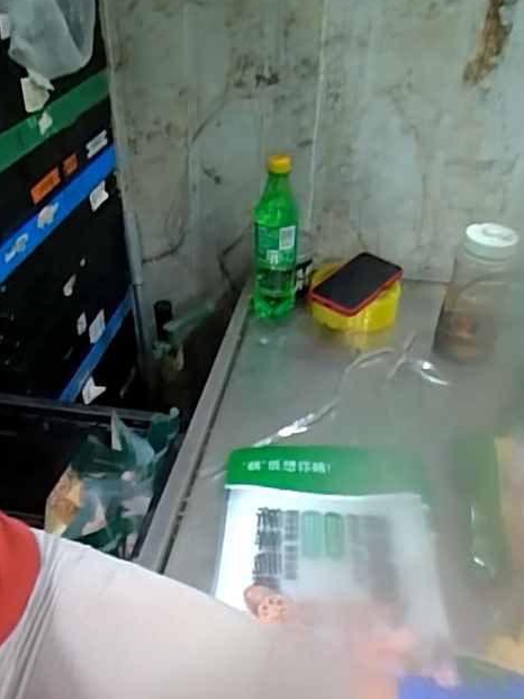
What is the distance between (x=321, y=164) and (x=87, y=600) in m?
0.799

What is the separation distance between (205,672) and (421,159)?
0.821 m

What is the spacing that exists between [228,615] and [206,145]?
812 millimetres

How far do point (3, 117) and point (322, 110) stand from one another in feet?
1.517

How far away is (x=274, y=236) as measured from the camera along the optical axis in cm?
87.1

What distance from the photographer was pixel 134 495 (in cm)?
66.6

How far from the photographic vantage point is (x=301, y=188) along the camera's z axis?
3.335 ft

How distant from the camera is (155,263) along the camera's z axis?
113.0 cm

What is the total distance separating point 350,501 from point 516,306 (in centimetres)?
50.8

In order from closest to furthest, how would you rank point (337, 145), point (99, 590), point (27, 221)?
point (99, 590), point (27, 221), point (337, 145)

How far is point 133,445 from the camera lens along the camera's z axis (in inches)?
29.51

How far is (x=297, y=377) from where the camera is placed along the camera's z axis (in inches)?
34.08

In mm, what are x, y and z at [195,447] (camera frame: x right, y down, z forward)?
(-77, 112, 736)

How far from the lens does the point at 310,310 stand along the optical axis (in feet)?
3.069

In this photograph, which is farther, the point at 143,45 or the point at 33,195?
the point at 143,45

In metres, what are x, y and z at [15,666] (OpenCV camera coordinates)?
(-0.120, 0.154, 0.318)

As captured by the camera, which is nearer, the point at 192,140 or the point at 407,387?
the point at 407,387

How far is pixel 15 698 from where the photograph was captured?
1.056ft

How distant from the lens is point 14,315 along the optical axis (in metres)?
0.758

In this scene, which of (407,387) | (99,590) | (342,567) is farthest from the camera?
(407,387)

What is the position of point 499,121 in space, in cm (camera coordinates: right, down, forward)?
(34.0, -32.7, 89.6)

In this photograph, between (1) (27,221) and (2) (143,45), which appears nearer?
(1) (27,221)

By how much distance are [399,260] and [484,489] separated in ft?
1.573
